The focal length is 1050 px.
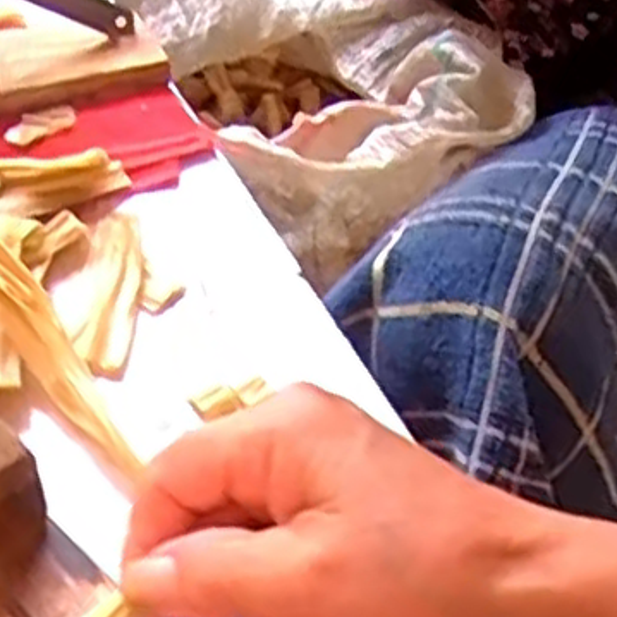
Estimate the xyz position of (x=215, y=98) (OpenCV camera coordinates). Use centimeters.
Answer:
(-6.5, -14.8, 74.3)

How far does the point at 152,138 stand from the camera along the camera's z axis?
532 mm

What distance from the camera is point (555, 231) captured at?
49.3 centimetres

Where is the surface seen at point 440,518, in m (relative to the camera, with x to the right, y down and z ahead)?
(0.032, 0.050, 0.252)

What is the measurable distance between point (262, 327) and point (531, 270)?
12.6cm

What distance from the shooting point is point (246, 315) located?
1.470 feet

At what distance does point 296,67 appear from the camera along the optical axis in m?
0.75

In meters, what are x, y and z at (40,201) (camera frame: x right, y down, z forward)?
(-0.117, -0.047, 0.471)

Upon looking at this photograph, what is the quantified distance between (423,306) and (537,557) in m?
0.23

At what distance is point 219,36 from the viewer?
704 mm

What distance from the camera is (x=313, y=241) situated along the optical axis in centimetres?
59.1

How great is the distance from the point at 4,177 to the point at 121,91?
0.308 feet

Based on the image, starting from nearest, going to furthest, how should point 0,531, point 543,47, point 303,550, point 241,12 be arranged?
point 303,550
point 0,531
point 543,47
point 241,12

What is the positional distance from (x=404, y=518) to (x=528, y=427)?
0.744ft

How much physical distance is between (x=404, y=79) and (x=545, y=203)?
177 millimetres

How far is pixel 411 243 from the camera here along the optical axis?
492 millimetres

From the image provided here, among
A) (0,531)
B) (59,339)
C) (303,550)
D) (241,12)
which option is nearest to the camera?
(303,550)

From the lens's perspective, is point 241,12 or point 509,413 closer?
point 509,413

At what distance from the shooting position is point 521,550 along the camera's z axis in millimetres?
257

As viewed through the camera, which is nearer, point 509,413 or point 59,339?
point 59,339

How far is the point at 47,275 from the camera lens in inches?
17.91

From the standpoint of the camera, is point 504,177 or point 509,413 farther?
point 504,177

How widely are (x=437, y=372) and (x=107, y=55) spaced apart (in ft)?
0.79
